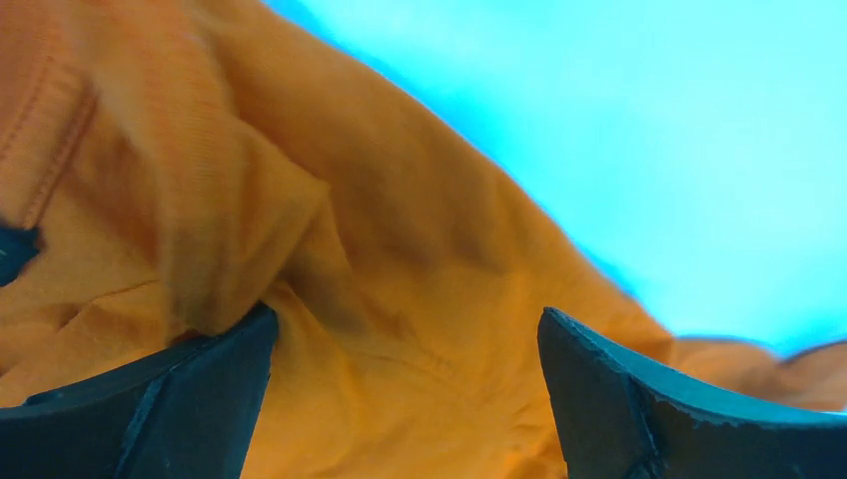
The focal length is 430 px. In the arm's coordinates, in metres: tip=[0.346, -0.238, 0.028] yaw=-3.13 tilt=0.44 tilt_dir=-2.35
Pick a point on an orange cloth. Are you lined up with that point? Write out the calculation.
Orange cloth: pixel (231, 175)
Where the gripper would land: (402, 303)
Offset right in the image ≈ -0.045 m
Offset up in the image ≈ 0.056 m
Image right, in the arm's axes = (cos(yaw), sin(yaw)) = (cos(-3.13), sin(-3.13)) = (-1.000, -0.012)
Image up, in the arm's axes = (-sin(yaw), cos(yaw)) = (0.012, -1.000)
Move = offset right · image right + offset up · image up = -0.045 · (-1.000, -0.012) + 0.056 · (0.012, -1.000) = (0.046, -0.055) m
New position = tip + move = (0.346, -0.238) + (0.046, -0.055) = (0.392, -0.293) m
Distance to move = √(0.046² + (-0.055)²) = 0.072 m
Lined up (within 0.02 m)? 0.072 ≥ 0.02, so no
